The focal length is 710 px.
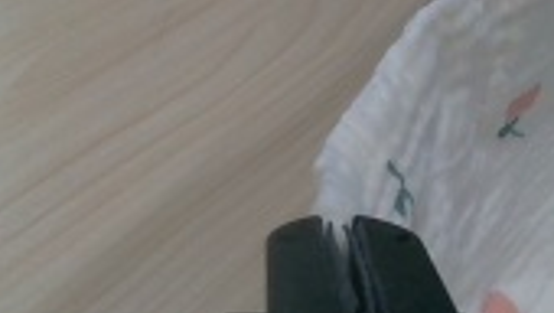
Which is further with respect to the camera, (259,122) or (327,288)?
(259,122)

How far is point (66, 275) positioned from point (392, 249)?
16.3 centimetres

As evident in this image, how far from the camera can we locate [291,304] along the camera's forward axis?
0.085 meters

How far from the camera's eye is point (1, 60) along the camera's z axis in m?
0.314

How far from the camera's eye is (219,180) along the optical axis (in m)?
0.277

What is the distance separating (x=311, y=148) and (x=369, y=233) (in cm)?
19.1

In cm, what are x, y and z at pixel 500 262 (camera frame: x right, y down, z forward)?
(7.9, 3.8, 24.7)

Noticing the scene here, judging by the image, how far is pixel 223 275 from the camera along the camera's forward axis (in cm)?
24.3

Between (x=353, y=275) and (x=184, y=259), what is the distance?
152 mm

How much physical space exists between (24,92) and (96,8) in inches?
2.82

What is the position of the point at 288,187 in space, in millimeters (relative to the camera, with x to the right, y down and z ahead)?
(4, 13, 279)

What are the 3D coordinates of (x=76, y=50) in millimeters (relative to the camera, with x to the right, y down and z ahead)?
(-91, -47, 326)

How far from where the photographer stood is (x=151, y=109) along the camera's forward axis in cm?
30.3

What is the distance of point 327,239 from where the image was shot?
0.112 meters

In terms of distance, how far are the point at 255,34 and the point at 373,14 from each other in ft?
0.224

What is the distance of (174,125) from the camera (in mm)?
297

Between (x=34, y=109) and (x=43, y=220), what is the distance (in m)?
0.062

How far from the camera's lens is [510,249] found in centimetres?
24.9

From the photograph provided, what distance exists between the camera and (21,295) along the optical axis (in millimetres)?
227

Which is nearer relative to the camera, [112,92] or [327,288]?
[327,288]
